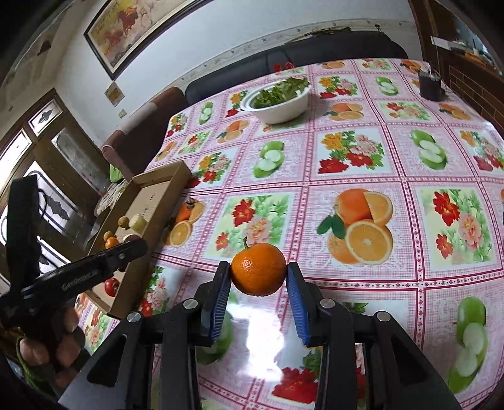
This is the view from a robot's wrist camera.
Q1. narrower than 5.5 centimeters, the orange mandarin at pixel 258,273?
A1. yes

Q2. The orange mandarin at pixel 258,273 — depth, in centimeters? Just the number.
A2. 11.0

